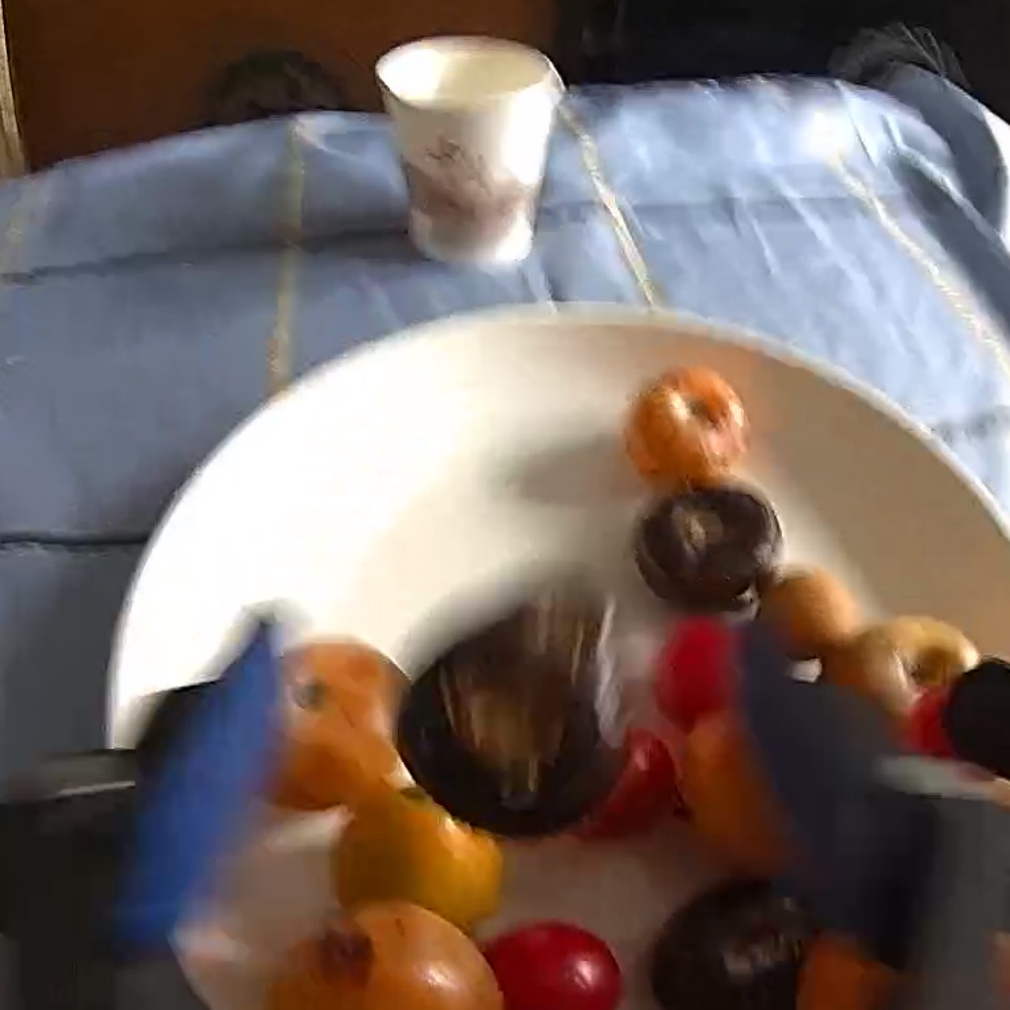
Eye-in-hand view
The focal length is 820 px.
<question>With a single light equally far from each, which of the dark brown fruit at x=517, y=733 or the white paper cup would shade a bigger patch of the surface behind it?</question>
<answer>the white paper cup</answer>
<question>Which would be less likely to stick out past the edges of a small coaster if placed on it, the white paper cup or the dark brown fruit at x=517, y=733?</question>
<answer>the dark brown fruit</answer>
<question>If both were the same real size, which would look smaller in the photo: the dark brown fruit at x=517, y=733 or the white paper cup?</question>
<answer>the white paper cup</answer>
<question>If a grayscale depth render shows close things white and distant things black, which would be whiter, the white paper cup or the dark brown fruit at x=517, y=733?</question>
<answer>the dark brown fruit</answer>
